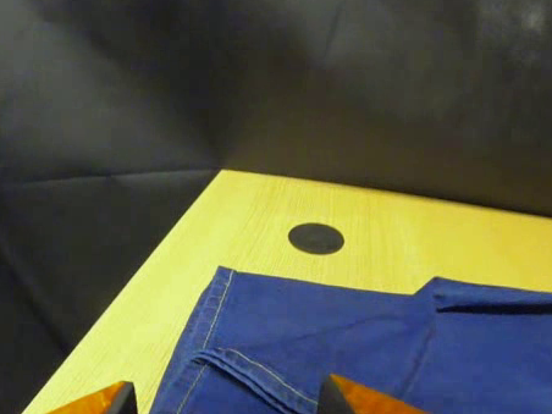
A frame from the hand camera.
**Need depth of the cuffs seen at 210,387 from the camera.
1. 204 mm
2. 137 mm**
1

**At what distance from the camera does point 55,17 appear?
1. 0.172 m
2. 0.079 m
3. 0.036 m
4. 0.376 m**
4

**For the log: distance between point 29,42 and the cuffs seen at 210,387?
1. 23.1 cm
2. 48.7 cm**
2

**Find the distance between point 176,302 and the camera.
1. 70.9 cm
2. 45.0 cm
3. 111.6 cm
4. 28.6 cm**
4

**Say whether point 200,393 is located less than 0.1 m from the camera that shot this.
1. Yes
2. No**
2

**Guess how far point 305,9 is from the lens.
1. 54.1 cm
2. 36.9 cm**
2

